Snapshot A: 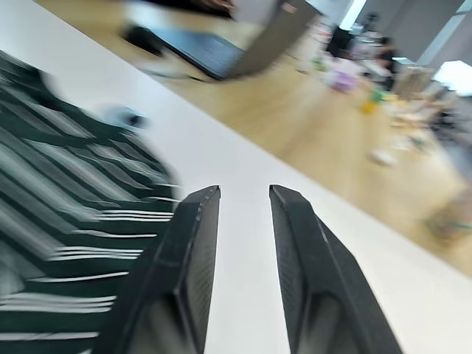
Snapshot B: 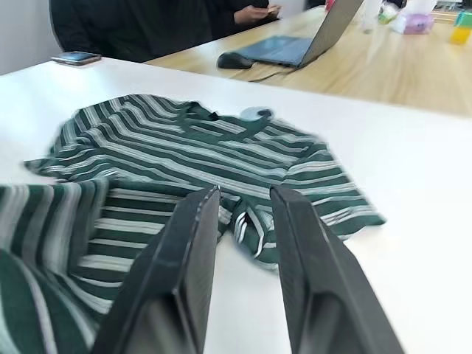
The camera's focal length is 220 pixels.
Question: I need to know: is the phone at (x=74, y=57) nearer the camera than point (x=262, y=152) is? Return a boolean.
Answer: false

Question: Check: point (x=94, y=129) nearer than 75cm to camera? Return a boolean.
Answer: true

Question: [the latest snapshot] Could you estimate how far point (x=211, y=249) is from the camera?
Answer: 8cm

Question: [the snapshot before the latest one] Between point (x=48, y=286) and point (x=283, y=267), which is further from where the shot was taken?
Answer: point (x=48, y=286)

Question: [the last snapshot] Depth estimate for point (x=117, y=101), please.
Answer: 36cm

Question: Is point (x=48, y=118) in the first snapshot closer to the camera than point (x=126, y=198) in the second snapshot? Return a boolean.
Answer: false

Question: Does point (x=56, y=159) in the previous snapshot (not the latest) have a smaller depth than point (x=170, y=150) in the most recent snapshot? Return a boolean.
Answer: true

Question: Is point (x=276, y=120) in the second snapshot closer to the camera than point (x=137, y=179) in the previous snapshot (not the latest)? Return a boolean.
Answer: false

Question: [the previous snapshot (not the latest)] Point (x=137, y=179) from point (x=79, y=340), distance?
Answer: 15cm

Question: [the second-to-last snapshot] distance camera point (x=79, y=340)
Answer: 14cm

